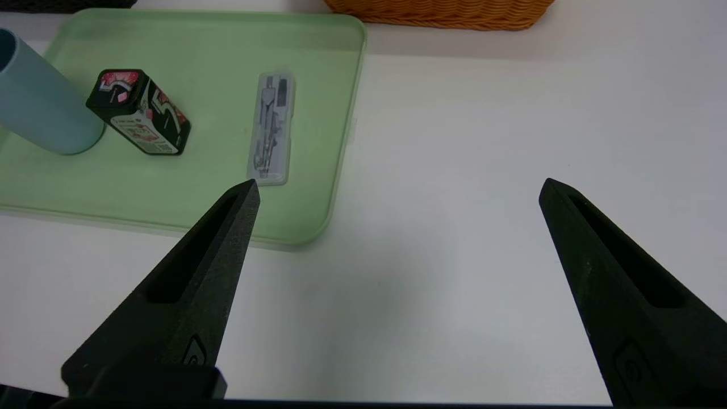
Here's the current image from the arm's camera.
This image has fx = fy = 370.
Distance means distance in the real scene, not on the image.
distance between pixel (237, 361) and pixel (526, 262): 0.244m.
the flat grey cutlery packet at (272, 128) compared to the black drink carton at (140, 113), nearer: The black drink carton.
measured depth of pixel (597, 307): 0.086m.
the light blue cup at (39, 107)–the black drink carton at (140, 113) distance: 0.102m.
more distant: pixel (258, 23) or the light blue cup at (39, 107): Pixel (258, 23).
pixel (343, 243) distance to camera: 0.319m.
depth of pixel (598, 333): 0.085m.
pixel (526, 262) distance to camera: 0.297m.
